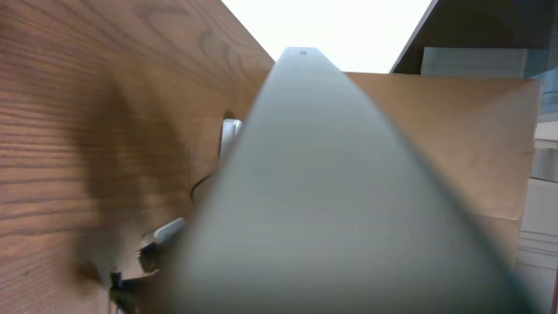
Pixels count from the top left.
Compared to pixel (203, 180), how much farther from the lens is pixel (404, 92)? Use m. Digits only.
0.35
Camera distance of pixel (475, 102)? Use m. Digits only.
0.82
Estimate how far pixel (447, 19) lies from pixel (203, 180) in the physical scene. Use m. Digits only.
1.81
